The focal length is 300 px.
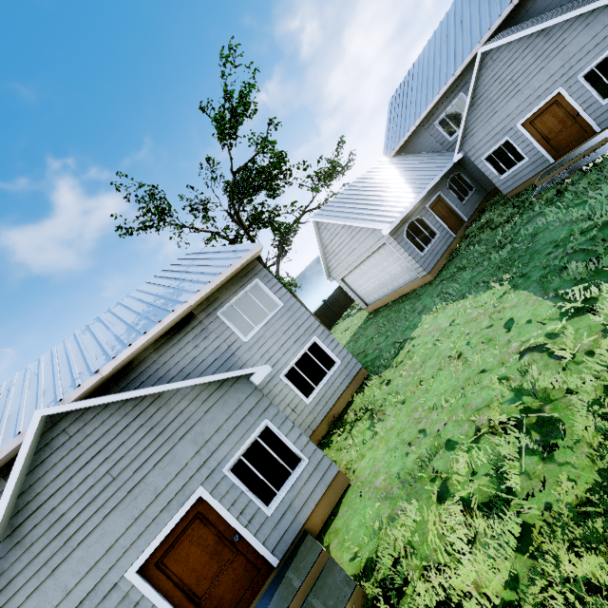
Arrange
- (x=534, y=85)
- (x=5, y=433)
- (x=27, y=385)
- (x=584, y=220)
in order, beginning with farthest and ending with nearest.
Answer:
1. (x=534, y=85)
2. (x=27, y=385)
3. (x=584, y=220)
4. (x=5, y=433)

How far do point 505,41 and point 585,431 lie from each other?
1384 cm

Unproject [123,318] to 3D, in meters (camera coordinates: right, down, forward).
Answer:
(-6.49, 0.53, 10.96)

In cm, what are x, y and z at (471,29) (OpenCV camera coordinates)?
(803, -1313, 1456)

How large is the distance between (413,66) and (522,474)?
2457 cm

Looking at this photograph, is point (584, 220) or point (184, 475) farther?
point (584, 220)

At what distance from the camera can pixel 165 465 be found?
6043 mm

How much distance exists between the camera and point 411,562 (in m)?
4.72

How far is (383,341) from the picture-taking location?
1331 centimetres

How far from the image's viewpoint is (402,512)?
5.28 m

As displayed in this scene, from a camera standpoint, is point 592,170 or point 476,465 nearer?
point 476,465

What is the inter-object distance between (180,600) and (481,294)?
414 inches

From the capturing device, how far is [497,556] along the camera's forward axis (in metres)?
3.82

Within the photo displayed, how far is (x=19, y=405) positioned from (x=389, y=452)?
10.4 metres

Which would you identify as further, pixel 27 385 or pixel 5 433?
pixel 27 385

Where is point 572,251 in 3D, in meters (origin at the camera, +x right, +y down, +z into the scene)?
(6.76, -1.33, 7.65)

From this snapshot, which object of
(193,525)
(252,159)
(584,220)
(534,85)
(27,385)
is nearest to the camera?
(193,525)

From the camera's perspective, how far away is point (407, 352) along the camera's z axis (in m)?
10.5

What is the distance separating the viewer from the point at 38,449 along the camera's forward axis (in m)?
5.48

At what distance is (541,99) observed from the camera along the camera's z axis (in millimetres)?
11766

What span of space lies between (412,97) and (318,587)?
23326 mm

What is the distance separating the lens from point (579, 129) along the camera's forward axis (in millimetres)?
11680

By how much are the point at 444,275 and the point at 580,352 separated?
892 centimetres
